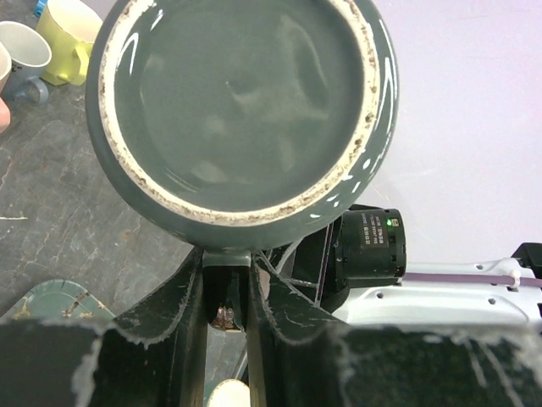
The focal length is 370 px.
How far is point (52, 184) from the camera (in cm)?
49.9
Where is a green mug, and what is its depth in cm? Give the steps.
Location: (241, 89)
Endpoints: (89, 133), (392, 133)
Size in pixels = 392 - 89 = 303 px
Real size ≈ 8.0 cm
Distance from the camera = focal length × real size / size in pixels = 370 × 8.0 / 303 = 9.8 cm
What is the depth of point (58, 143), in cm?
53.4
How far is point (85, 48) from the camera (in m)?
0.507
